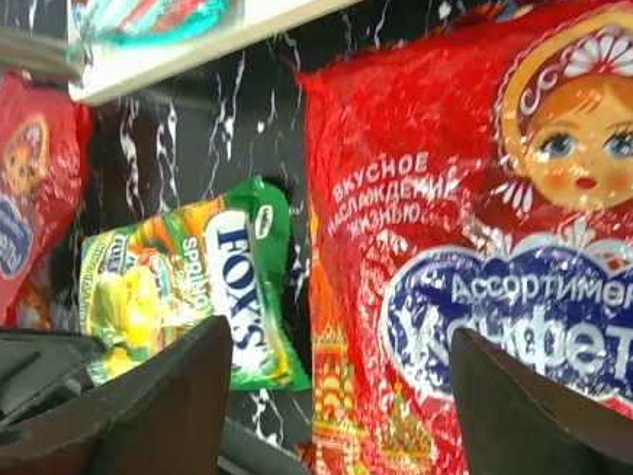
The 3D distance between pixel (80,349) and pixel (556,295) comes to 28.6 cm.
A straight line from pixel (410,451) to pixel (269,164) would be 19.7 cm long.
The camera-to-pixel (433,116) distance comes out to 22.7 cm.
